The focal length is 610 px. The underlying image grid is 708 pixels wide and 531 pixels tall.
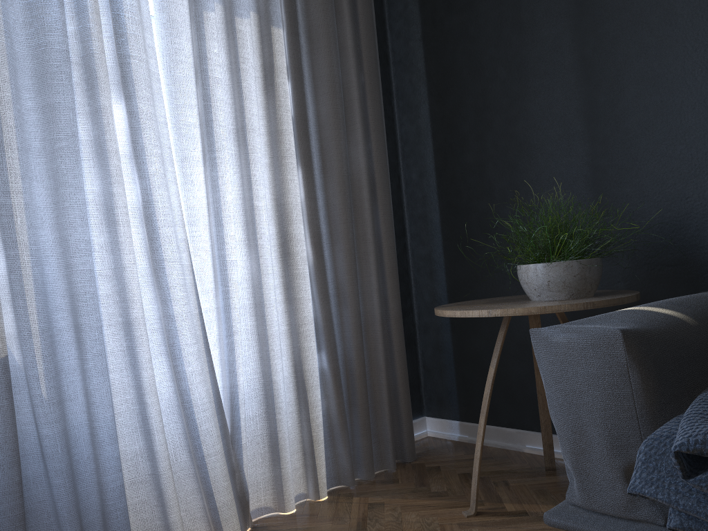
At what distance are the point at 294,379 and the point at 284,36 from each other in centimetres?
117

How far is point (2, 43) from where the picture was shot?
4.84 feet

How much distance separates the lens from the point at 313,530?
5.89ft

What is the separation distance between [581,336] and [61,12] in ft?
4.83

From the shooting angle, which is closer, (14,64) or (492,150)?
(14,64)

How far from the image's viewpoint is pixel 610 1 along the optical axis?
1997 mm

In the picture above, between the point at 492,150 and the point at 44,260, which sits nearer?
the point at 44,260

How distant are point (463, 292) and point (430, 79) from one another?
0.90 m

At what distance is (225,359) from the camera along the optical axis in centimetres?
184

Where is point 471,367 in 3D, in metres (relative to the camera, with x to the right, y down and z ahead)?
(0.48, 0.38, 2.52)

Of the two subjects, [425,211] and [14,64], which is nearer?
[14,64]

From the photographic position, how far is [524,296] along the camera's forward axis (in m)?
2.03

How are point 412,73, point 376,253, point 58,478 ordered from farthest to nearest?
point 412,73 → point 376,253 → point 58,478

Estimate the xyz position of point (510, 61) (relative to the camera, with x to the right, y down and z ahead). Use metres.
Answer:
(0.58, -0.79, 2.28)

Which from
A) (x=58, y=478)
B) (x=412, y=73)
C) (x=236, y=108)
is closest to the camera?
(x=58, y=478)

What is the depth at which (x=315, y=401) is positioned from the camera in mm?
2043

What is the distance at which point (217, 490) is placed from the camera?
173 centimetres

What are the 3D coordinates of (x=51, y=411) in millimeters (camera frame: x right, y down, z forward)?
(-730, 328, 1480)

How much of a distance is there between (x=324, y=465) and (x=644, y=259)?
1.25 m

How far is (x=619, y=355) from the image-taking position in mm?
1150

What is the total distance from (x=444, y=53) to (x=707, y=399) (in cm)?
182

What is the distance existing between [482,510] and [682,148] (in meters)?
1.25

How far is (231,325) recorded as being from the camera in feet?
6.06
